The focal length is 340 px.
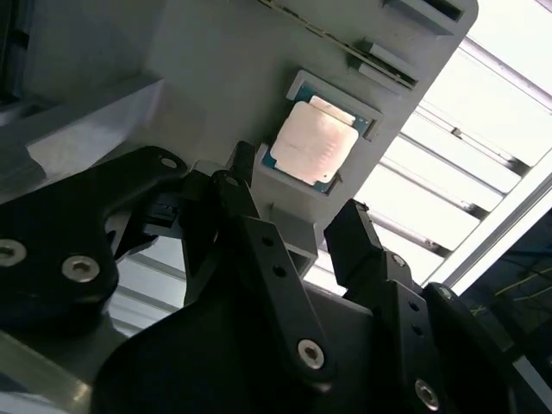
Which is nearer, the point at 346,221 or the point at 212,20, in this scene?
the point at 346,221

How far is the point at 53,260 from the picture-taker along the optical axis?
0.199 ft

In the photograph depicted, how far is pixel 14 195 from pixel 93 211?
28 millimetres

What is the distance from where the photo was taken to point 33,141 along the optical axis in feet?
0.318

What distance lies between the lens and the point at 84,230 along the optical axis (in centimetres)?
6.9

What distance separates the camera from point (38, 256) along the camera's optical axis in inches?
2.36

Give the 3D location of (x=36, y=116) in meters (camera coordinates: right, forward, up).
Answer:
(-0.079, 0.111, 0.029)

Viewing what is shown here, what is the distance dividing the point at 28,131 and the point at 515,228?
0.978 feet

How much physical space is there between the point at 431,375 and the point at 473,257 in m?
0.233

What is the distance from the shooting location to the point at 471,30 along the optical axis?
0.194 meters

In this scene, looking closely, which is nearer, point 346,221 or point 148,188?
point 148,188

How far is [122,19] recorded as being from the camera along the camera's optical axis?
18.6 centimetres

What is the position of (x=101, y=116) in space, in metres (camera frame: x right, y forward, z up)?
(-0.070, 0.137, 0.036)

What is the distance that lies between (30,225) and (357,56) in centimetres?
16.2

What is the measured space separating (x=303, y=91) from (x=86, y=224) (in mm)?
149

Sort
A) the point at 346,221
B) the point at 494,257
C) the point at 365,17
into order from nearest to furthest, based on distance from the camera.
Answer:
the point at 346,221, the point at 365,17, the point at 494,257

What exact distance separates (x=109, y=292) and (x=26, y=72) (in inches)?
8.02

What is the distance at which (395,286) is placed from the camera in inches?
3.80

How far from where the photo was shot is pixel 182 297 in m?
0.289

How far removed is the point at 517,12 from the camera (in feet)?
0.625

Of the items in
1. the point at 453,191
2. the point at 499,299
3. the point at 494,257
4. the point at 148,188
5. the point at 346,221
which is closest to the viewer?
the point at 148,188

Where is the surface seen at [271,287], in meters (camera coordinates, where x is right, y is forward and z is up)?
(-0.001, 0.072, -0.017)

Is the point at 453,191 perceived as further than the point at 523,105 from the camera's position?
Yes
